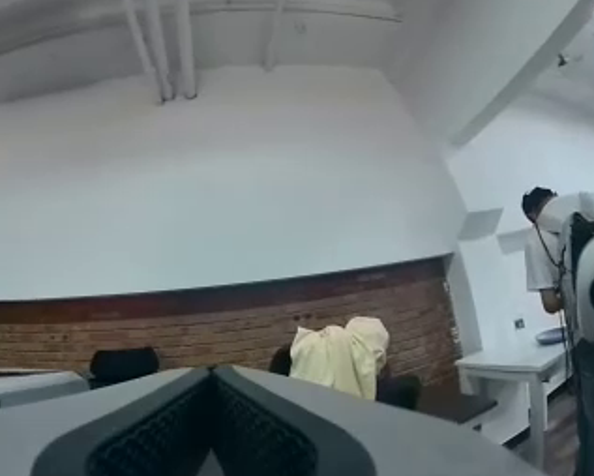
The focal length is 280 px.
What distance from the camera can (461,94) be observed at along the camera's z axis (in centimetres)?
177.8

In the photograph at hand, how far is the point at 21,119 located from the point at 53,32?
0.766m

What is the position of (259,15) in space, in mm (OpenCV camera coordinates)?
(-177, -1561, 1687)

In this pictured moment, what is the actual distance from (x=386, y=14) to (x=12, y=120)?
314.0 centimetres

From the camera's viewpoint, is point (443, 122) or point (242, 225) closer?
point (242, 225)

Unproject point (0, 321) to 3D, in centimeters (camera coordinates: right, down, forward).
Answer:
(-188.2, 58.6, 115.9)

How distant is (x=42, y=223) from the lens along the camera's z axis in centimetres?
130.3

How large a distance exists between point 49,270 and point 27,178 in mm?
738

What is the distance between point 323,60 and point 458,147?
1.266 metres

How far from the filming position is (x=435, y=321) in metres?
1.934

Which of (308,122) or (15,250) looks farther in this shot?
(308,122)

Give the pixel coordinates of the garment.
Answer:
(340, 358)

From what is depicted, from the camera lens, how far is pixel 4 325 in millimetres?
1162

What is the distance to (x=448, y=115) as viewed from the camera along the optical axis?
1.935m

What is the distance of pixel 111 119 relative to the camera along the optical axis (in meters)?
1.632

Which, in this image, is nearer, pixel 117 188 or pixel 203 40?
pixel 117 188

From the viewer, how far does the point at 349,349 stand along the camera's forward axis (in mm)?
643

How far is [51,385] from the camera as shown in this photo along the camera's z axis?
0.275 feet
